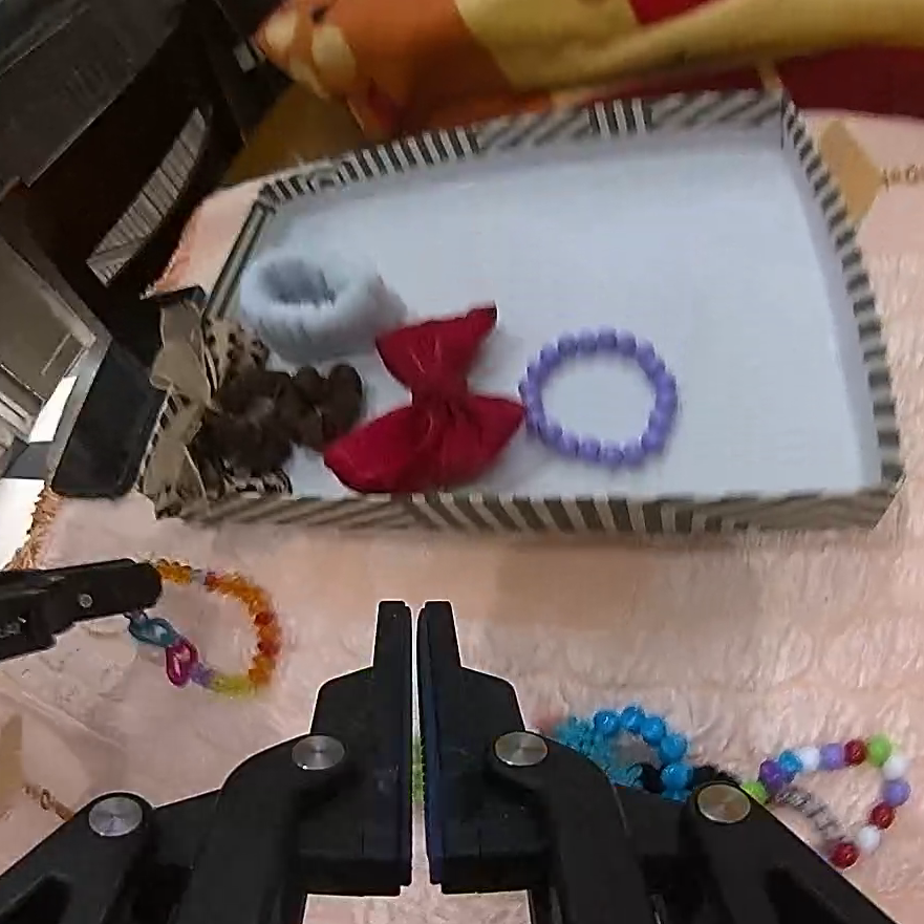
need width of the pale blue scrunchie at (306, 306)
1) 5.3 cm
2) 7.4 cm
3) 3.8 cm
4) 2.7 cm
1
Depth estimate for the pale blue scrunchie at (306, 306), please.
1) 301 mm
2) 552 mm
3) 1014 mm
1
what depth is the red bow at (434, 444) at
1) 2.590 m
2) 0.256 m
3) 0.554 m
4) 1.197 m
2
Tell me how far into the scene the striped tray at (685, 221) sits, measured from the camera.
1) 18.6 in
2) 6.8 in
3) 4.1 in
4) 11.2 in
4
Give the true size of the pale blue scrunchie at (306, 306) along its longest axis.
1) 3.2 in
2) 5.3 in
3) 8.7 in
1
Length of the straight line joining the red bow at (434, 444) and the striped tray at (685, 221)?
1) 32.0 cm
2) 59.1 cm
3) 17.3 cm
3
